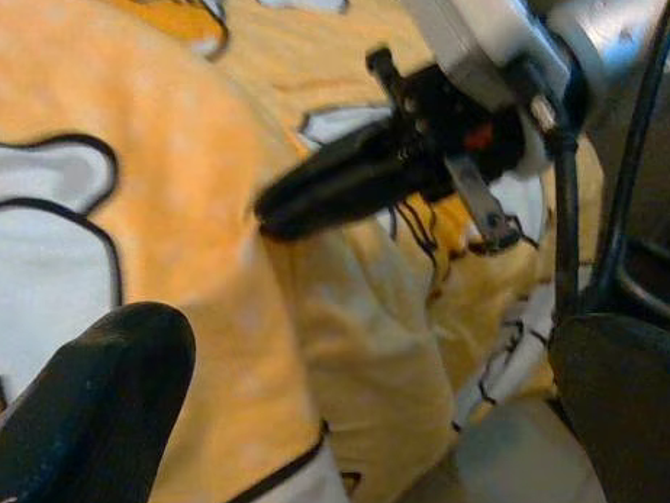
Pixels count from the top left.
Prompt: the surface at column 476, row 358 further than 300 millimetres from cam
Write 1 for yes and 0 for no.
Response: 1

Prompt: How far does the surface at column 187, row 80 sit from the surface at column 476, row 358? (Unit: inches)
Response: 13.4 inches

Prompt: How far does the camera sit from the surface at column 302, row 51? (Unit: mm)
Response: 530 millimetres

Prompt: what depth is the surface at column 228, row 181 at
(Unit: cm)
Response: 28.1 centimetres

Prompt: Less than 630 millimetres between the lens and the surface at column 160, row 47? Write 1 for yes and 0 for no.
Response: 1

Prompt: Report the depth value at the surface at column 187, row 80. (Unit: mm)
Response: 308 millimetres

